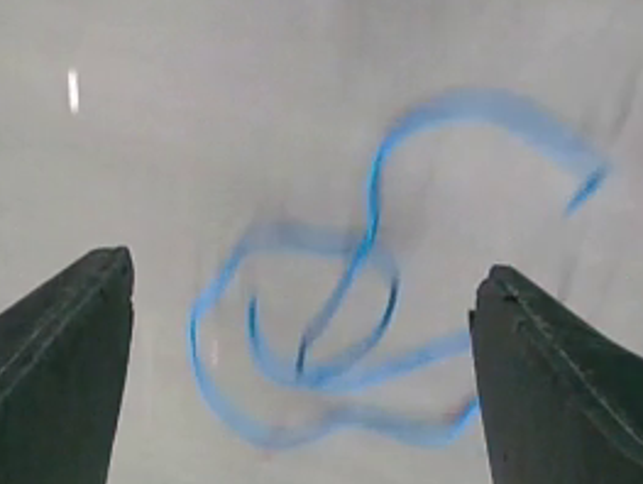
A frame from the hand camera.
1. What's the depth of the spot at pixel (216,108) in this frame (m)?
0.266 m.
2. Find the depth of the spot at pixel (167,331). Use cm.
31.8 cm.
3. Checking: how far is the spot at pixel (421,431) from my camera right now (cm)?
31.1 cm.
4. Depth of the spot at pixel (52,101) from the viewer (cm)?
28.1 cm.
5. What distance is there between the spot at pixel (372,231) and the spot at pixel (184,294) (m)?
0.070 m.
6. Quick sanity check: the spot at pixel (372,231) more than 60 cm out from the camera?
No.
